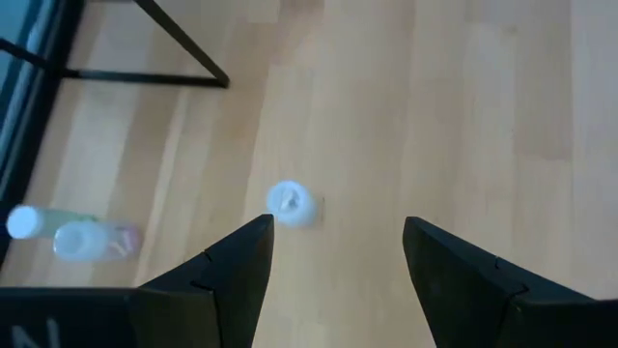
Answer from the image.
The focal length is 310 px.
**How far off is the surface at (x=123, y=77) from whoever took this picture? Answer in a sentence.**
It's about 0.340 meters away.

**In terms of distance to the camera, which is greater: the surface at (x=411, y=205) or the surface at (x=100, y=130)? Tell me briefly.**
The surface at (x=100, y=130).

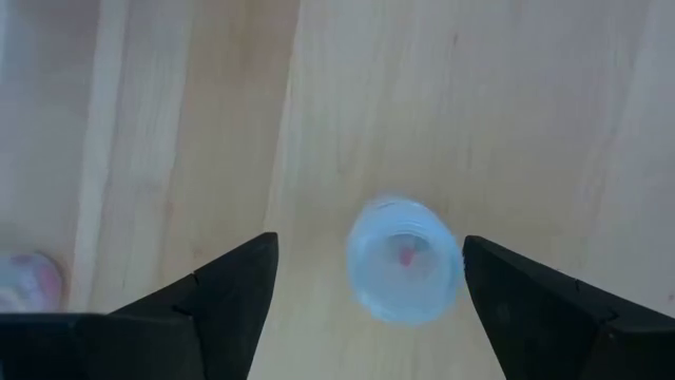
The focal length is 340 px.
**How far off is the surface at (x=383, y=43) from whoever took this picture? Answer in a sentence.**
It's about 0.145 meters away.

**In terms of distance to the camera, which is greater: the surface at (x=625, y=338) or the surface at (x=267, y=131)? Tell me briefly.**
The surface at (x=267, y=131).

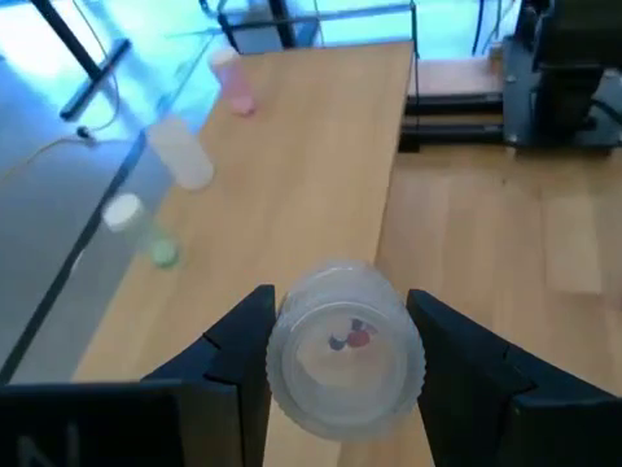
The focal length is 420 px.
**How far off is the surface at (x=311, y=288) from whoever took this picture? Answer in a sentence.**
It's about 0.095 meters away.

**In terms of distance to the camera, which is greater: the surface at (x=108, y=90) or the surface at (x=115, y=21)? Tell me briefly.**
The surface at (x=115, y=21).

